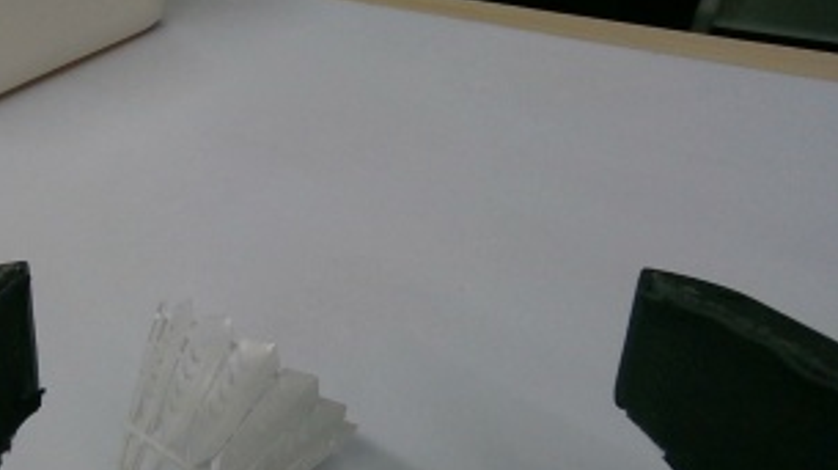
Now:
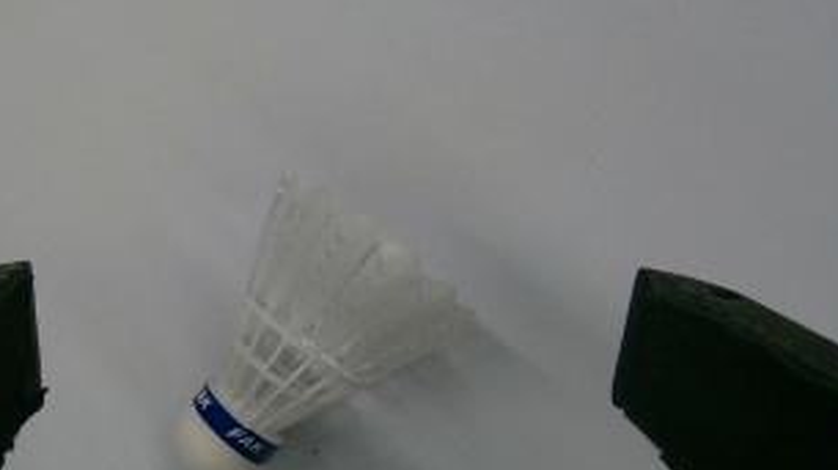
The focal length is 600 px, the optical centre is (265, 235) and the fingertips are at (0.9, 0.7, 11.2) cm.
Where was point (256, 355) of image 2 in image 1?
out of view
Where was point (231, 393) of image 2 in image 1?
out of view
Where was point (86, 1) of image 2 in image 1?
[5, 205]
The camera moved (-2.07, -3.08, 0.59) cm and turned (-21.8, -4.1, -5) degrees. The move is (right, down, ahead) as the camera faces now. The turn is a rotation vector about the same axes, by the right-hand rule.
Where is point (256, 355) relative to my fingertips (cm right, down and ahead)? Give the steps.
Match in image 1: out of view, so can't triangulate
Depth by eye ≈ 15.1 cm
Right of the camera = (x - centre x) × depth / focal length = (256 - 265) × 15.1 / 600 = -0.2 cm
Down from the camera = (y - centre y) × depth / focal length = (355 - 235) × 15.1 / 600 = 3.0 cm
From the fingertips = (right, down, depth) - fingertips = (-0.2, 3.0, 15.1) - (0.9, 0.7, 11.2) = (-1.1, 2.3, 3.9) cm
Between the fingers? no
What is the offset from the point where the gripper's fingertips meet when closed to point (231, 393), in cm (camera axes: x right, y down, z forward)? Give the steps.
Match in image 1: out of view, so can't triangulate
Depth by eye ≈ 14.9 cm
Right of the camera = (x - centre x) × depth / focal length = (231 - 265) × 14.9 / 600 = -0.8 cm
Down from the camera = (y - centre y) × depth / focal length = (393 - 235) × 14.9 / 600 = 3.9 cm
From the fingertips = (right, down, depth) - fingertips = (-0.8, 3.9, 14.9) - (0.9, 0.7, 11.2) = (-1.7, 3.2, 3.7) cm
Between the fingers? no
